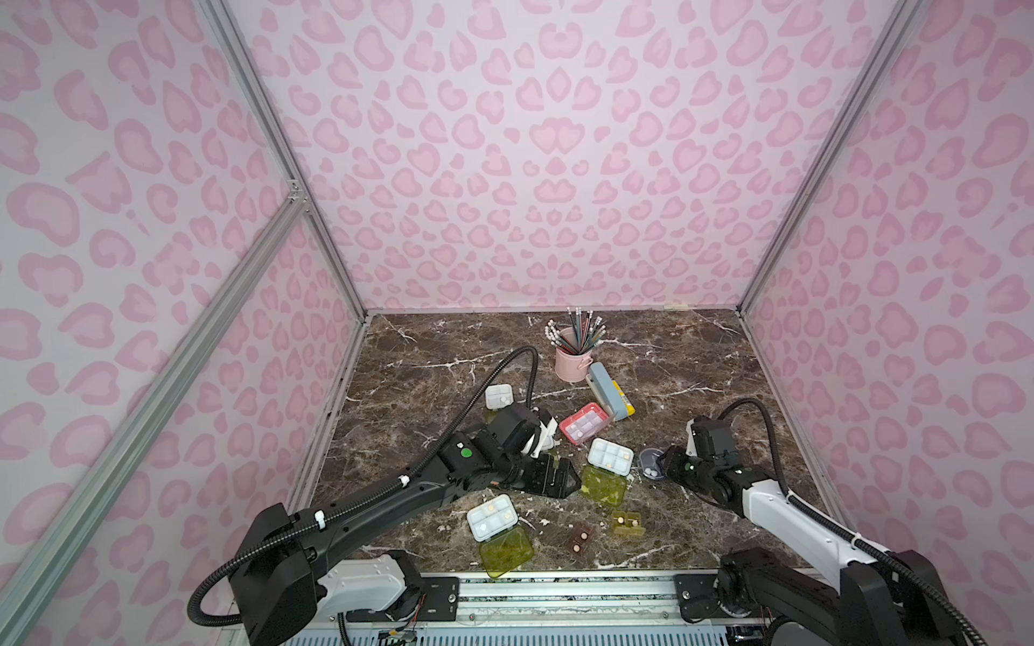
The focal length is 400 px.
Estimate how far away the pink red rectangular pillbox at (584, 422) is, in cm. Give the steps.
Opposite edges: (564, 435), (605, 409)
Actual size ~ 12.1 cm
Size in the image = sqrt((605 - 564)**2 + (435 - 409)**2) = 49 px
Depth = focal length * actual size / size in the image = 400 * 12.1 / 49 = 98.8 cm
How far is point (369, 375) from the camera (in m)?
1.092
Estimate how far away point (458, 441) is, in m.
0.576
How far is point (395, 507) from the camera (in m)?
0.482
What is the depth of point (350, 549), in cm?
45.2
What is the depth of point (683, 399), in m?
1.032
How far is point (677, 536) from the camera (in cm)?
82.5
